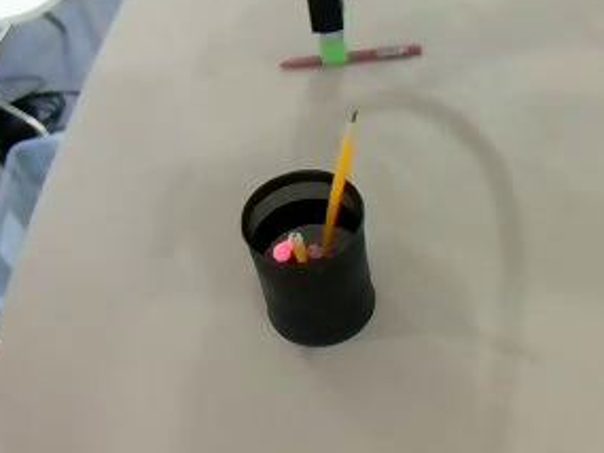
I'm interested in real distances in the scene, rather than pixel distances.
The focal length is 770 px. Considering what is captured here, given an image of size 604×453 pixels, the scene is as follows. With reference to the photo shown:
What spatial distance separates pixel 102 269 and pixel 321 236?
0.20m

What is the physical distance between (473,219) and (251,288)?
18.7cm

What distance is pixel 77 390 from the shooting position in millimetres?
566

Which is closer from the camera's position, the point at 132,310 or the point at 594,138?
the point at 132,310

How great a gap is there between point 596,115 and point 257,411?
40.9 centimetres

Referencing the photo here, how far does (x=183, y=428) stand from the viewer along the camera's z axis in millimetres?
530

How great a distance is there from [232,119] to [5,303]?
0.889ft

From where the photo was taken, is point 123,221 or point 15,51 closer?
point 123,221

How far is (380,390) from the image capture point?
1.723 feet

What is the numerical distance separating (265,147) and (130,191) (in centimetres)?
13.0

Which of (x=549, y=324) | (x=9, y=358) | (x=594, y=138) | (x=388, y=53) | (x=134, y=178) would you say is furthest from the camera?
(x=388, y=53)

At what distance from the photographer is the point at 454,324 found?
55.0cm

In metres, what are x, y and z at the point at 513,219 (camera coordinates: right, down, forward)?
(0.170, -0.008, 0.606)

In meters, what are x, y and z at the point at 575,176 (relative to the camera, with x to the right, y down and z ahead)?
(0.231, -0.047, 0.628)

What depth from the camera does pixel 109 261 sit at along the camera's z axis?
2.111 feet

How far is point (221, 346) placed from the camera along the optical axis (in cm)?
57.1

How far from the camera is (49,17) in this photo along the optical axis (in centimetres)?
270.5

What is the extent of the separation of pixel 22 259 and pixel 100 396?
17.6cm

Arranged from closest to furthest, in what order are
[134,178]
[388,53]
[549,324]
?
[549,324] < [134,178] < [388,53]

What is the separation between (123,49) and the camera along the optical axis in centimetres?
84.4

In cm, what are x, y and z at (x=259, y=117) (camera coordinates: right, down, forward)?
(-4.1, -10.5, 73.2)

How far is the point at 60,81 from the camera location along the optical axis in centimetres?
245.5
